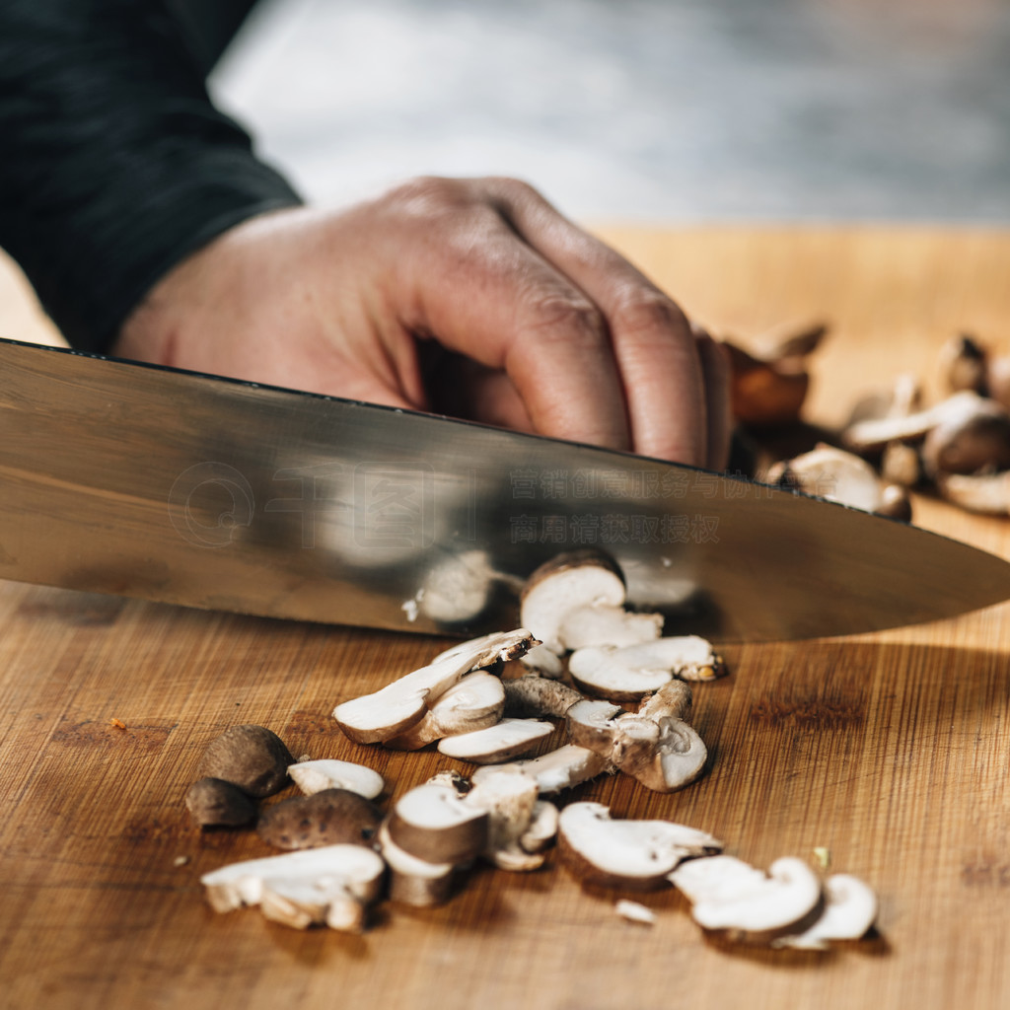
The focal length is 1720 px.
At what distance from the camera does the mushroom slice near (293,868) appear? Reply in plain English. Answer: It's 33.1 cm away.
Find the distance between the mushroom slice near (293,868) and point (561,549). Reply in plain English. Answer: ~10.6 cm
How far apart are point (104,822) and point (299,415) in real space, point to point? Reply in plain English. Answer: That's roughly 9.8 cm.
Point (104,822) closer than 15 cm to the lens? Answer: No.
Camera-to-point (561,549) range? Reply in plain English. Answer: Around 39.9 cm.
is point (355,457) closer than 90 cm to the camera Answer: Yes.
Looking at this photo, what's the depth of point (299,415)? Reply in plain English. Answer: About 38.3 cm.
